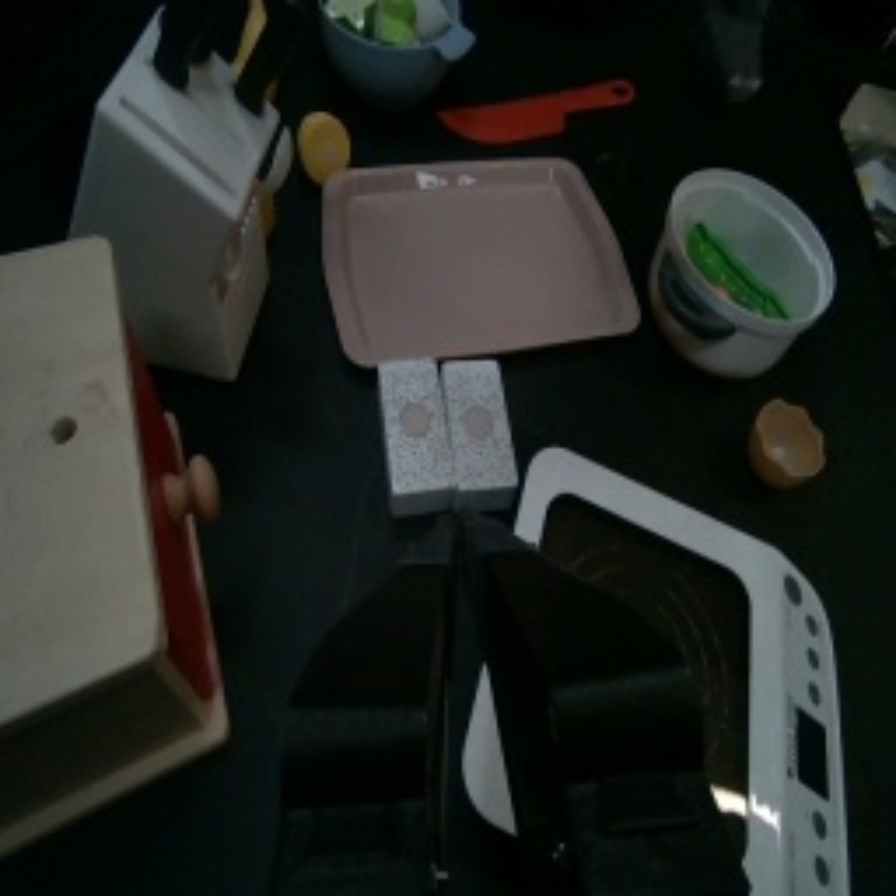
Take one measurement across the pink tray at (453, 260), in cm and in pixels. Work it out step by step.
Actual size ≈ 24.6 cm
Edges: (327, 270), (617, 245)
Size in pixels = √((617 − 327)² + (270 − 245)²) = 291 px
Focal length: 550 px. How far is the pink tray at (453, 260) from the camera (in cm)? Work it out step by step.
Distance from the camera = focal length × actual size / size in pixels = 550 × 24.6 / 291 = 46.5 cm
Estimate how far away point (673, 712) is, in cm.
7.0
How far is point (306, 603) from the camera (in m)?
0.317
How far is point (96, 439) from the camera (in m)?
0.211
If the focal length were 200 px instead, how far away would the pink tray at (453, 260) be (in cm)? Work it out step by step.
Distance from the camera = focal length × actual size / size in pixels = 200 × 24.6 / 291 = 16.9 cm
